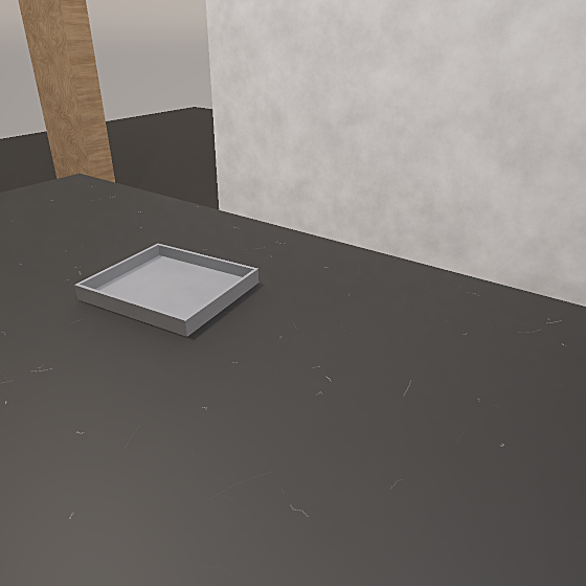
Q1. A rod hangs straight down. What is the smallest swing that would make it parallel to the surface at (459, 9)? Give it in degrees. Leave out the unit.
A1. 0

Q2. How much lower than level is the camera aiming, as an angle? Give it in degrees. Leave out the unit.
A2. 28

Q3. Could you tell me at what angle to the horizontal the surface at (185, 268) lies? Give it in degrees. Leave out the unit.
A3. 1

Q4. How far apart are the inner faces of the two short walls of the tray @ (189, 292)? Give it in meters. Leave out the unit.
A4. 0.114

